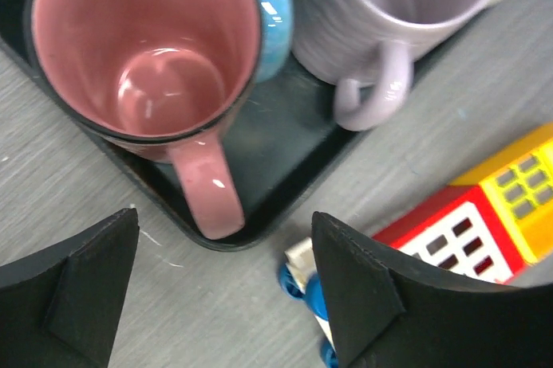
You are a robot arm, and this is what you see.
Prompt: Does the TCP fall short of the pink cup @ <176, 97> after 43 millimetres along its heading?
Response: yes

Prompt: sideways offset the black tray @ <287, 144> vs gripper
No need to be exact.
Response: Probably 44 millimetres to the right.

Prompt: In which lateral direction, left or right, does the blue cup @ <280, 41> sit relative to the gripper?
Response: Hmm, right.

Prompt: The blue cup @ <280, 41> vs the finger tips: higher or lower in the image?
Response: The blue cup @ <280, 41> is higher in the image.

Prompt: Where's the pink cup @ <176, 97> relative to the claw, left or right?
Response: It's left for the pink cup @ <176, 97>.

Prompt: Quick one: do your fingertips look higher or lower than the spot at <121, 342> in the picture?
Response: In the picture, the fingertips appear higher than the spot at <121, 342>.

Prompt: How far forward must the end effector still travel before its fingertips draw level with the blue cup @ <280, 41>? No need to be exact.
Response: Estimated 68 millimetres.

